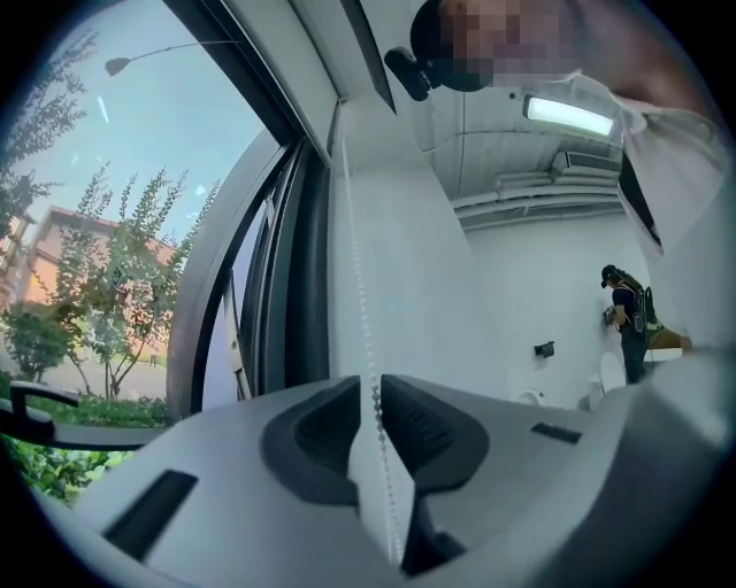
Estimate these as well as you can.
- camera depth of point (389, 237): 275 mm
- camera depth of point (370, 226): 296 mm
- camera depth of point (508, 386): 156 mm
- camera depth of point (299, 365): 209 mm
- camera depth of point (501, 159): 1216 mm
